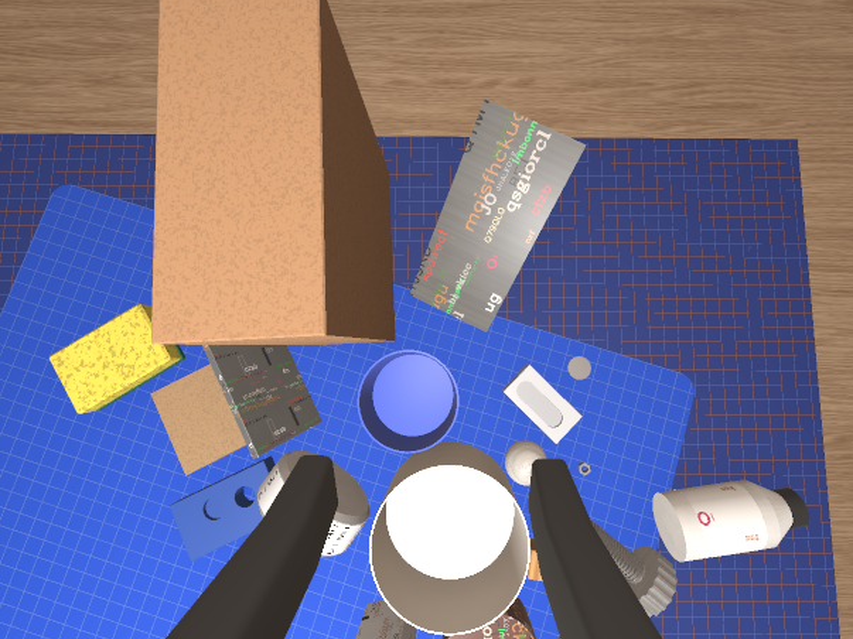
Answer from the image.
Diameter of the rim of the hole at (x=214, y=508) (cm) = 2 cm
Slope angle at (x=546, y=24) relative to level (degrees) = 0°
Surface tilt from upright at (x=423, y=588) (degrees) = 0°
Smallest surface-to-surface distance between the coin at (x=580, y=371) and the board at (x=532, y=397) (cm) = 2 cm
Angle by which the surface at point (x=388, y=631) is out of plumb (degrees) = 0°
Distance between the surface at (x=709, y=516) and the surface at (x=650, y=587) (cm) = 7 cm
